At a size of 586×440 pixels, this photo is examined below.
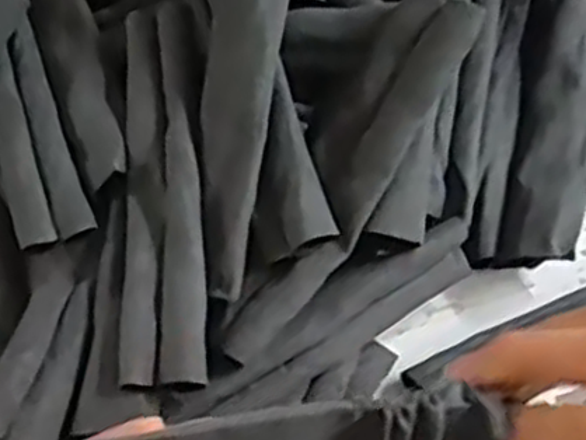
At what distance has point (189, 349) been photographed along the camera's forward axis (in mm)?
373

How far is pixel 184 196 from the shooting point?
1.311 ft

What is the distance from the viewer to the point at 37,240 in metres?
0.399

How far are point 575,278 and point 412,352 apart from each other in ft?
0.317

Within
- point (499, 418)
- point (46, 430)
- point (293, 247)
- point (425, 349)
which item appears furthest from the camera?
point (425, 349)

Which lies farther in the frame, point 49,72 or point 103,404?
point 49,72

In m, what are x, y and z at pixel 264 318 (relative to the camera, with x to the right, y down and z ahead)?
(-0.013, 0.043, 0.396)

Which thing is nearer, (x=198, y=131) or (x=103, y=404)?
(x=103, y=404)

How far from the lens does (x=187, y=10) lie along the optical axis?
1.447ft

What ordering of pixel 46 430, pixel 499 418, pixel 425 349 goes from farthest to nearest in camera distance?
pixel 425 349 → pixel 46 430 → pixel 499 418

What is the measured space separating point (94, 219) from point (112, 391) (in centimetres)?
8.6

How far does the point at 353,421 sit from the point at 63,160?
0.211 m

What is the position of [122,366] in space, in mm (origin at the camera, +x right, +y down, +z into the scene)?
(-71, 61, 370)

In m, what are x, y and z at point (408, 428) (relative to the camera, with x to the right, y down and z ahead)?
(0.034, 0.063, 0.275)

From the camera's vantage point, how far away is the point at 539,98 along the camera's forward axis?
0.481 m

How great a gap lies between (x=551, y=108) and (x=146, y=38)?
20.5 centimetres

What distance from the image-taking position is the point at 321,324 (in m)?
0.402

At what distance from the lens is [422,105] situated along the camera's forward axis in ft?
1.334

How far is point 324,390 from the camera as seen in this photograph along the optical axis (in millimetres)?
413

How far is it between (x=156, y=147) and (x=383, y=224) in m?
0.108

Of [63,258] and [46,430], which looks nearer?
[46,430]

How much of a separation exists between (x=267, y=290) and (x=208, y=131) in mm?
76

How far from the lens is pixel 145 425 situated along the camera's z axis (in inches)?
10.14
